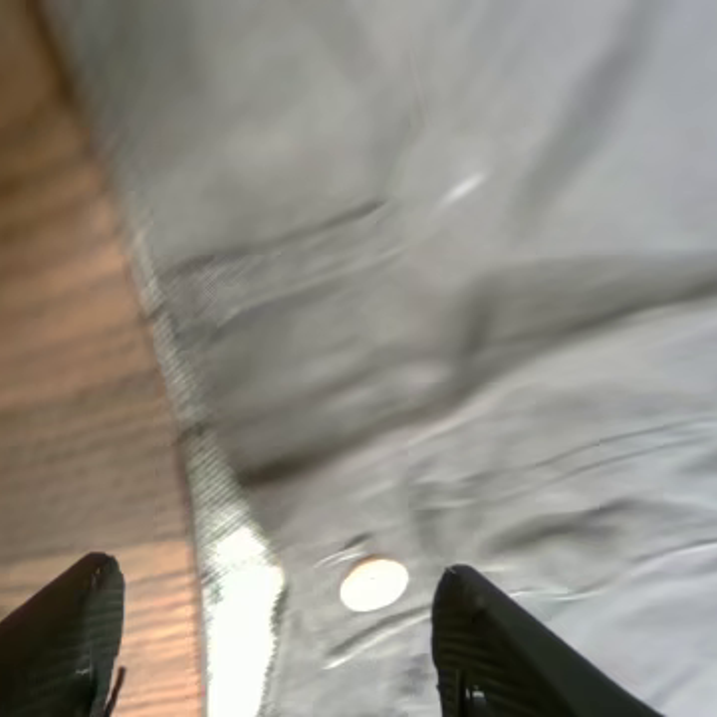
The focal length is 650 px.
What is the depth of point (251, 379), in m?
0.151
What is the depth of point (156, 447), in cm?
15.3
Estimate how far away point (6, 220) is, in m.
0.127
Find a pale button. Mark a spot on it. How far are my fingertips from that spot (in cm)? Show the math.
Where the fingertips would meet: pixel (276, 589), depth ≈ 9.5 cm
Pale button: pixel (371, 588), depth ≈ 18.4 cm
Ahead = object depth - fingertip depth = 18.4 - 9.5 = 8.9 cm
Right of the fingertips ≈ 2.6 cm
Down from the fingertips ≈ 3.1 cm
Straight-line distance = √(ahead² + right² + down²) = √(8.9² + 2.6² + 3.1²) = 9.8 cm
